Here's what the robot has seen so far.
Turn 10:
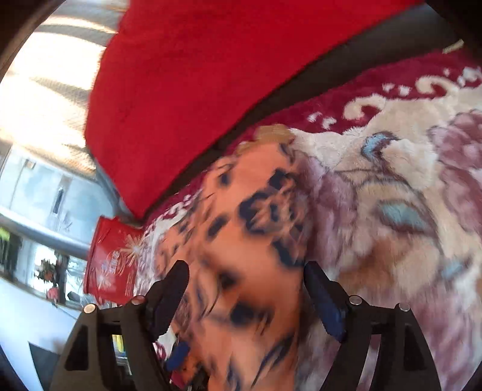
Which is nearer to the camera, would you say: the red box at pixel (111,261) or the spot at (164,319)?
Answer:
spot at (164,319)
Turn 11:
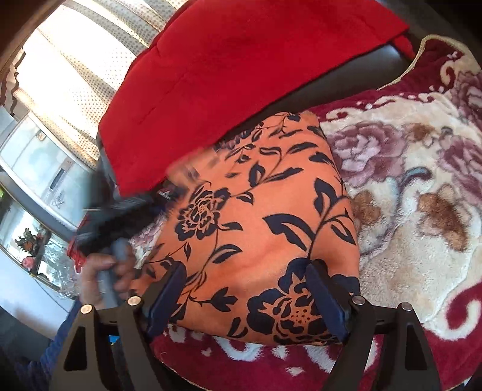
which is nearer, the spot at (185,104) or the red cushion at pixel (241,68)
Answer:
red cushion at pixel (241,68)
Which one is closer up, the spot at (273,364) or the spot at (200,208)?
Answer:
spot at (273,364)
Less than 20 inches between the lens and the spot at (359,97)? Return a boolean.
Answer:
true
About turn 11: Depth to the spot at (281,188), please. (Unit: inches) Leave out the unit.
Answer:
6.0
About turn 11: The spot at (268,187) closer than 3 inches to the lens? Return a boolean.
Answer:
false
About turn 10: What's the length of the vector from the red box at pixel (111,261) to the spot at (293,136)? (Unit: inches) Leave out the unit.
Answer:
27.1
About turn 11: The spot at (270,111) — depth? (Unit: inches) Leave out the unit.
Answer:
15.4
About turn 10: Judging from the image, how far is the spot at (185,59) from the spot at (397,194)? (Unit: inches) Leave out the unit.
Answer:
14.8
